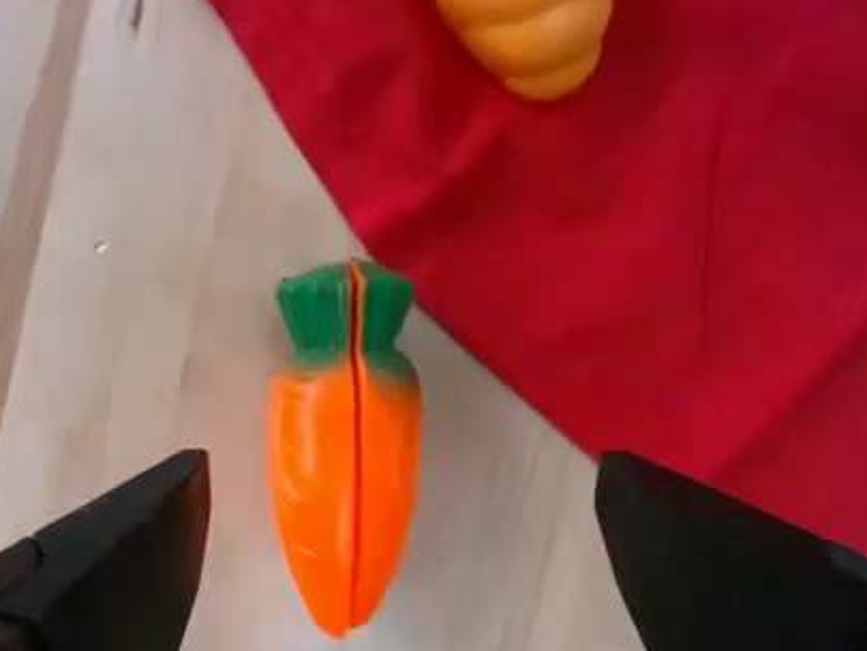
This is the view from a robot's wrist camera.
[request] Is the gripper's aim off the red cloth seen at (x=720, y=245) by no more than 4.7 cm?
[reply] no
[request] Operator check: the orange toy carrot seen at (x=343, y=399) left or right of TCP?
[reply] left
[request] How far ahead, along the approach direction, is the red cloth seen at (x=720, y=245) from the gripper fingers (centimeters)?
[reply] 10 cm
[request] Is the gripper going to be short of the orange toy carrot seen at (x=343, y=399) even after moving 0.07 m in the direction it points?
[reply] no
